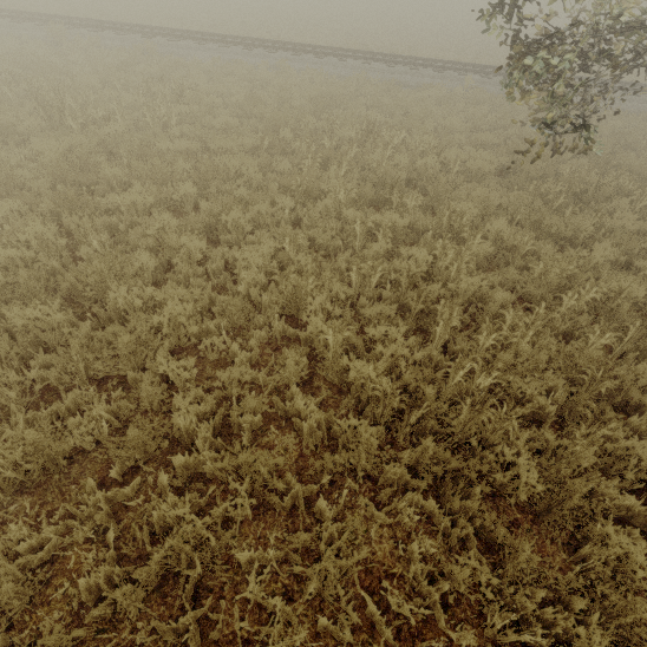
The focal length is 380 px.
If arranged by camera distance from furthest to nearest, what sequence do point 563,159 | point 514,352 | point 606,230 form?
point 563,159 → point 606,230 → point 514,352

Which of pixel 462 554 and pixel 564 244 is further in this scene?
pixel 564 244

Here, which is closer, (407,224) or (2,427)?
(2,427)

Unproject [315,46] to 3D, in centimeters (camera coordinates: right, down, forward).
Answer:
(-40, -1343, 1826)

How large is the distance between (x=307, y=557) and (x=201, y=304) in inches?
132

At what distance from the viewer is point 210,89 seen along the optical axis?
40.6 feet

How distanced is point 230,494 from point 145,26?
23159 mm

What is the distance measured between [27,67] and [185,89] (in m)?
6.48

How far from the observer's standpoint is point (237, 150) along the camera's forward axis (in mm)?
8960

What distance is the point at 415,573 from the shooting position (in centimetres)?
335

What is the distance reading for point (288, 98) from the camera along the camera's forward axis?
12.6 m

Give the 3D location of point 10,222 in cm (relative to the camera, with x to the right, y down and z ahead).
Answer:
(-507, -163, 599)

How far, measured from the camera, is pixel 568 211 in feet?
25.4

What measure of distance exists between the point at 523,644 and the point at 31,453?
14.7 ft

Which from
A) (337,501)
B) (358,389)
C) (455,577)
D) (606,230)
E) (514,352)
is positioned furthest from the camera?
(606,230)

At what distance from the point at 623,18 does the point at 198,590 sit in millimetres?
10354

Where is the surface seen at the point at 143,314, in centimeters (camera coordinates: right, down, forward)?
(-235, -12, 487)

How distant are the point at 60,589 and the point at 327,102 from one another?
1366 cm

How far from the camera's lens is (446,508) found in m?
3.62

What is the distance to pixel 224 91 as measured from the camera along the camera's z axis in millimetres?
13050

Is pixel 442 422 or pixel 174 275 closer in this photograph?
pixel 442 422

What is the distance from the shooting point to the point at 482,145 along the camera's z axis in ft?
36.6

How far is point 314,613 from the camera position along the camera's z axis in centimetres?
311
